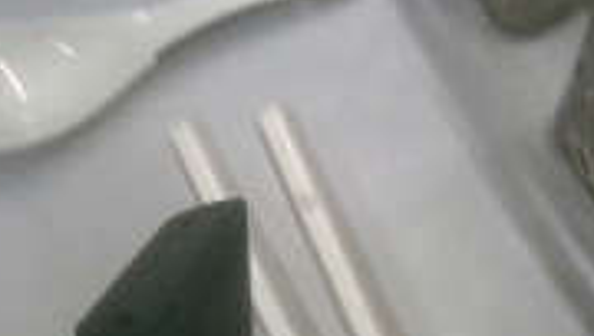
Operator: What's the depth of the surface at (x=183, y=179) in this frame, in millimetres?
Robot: Estimated at 213 mm.
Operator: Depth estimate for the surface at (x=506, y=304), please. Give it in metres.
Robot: The depth is 0.185 m.
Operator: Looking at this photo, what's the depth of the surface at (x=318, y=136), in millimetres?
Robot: Approximately 211 mm.
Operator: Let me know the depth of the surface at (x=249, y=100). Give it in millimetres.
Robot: 219 mm, roughly.
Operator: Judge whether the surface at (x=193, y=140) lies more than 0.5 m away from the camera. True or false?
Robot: False.
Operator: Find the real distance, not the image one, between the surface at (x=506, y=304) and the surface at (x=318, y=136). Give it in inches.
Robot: I'd say 2.8 in.
